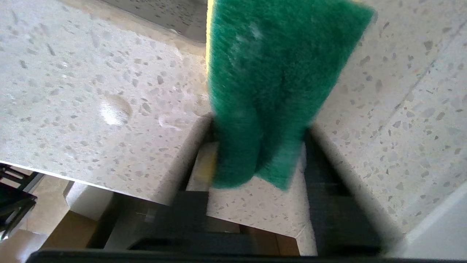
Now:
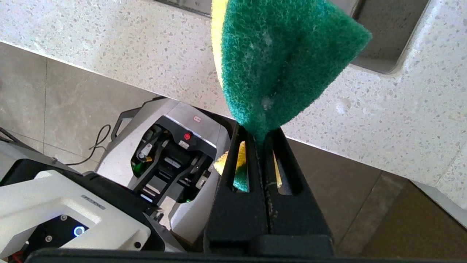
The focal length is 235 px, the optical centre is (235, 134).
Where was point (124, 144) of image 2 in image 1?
out of view
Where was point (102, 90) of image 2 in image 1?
out of view
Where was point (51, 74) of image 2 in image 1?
out of view
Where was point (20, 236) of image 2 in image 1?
out of view
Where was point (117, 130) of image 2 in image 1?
out of view
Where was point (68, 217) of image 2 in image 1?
out of view
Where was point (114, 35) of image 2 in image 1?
out of view
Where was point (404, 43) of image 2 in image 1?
out of view
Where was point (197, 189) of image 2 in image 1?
hidden
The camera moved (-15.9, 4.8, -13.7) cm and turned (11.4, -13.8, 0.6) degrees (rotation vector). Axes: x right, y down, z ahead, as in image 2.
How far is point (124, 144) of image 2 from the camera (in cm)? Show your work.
Same point in image 1: out of view, so can't triangulate
Depth ≈ 110.3 cm
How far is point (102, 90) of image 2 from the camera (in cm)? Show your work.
Same point in image 1: out of view, so can't triangulate
Depth ≈ 134.8 cm
